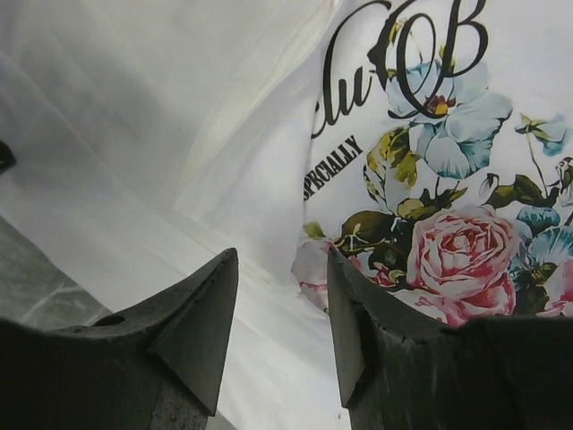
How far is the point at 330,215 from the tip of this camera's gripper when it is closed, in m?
0.055

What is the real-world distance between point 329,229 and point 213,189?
0.226 ft

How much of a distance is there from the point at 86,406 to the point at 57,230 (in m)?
0.204

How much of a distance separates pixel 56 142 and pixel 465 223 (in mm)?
233

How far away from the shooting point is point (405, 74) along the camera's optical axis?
0.563ft

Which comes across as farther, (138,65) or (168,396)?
(138,65)

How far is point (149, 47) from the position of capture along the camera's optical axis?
181mm

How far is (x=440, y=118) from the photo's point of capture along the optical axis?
0.175 meters

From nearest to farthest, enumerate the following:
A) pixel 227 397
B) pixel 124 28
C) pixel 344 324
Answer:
pixel 344 324 → pixel 124 28 → pixel 227 397

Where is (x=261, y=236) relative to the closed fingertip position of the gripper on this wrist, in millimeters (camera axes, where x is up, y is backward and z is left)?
(5, -53, 13)

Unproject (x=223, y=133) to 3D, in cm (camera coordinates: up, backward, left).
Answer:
(4.3, -18.9, 3.8)

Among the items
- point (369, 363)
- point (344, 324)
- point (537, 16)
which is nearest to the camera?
point (369, 363)

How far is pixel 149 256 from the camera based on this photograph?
0.213m

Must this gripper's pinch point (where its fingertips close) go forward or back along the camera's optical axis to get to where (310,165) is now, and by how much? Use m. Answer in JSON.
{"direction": "forward", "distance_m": 0.039}

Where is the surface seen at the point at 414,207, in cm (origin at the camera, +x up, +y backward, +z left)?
(0.3, -18.9, -6.5)

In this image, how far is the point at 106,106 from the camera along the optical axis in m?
0.192

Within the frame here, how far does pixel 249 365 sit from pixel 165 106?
166 millimetres

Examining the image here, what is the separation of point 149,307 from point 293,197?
0.117 meters

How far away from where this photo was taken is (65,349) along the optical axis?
44 millimetres

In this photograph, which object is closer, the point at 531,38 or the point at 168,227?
the point at 531,38

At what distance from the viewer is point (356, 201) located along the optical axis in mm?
191

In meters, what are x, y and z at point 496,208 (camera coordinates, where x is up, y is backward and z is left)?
(0.003, -0.184, -0.107)

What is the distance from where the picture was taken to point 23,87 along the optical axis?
0.194 metres

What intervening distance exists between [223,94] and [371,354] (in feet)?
0.515

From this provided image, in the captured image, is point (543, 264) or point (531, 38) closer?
point (531, 38)

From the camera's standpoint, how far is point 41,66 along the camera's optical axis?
0.622 ft

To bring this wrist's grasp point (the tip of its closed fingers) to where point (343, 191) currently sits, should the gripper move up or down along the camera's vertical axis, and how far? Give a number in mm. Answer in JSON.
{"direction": "up", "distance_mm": 30}
